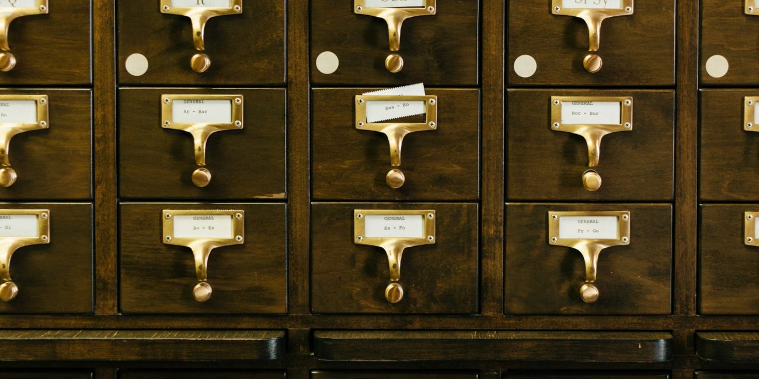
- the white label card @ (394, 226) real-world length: 2.0 inches
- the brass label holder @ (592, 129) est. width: 2.7 inches
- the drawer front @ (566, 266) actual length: 5.6 inches
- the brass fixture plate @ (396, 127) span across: 2.7 inches
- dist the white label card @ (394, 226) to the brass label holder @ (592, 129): 7.3 inches
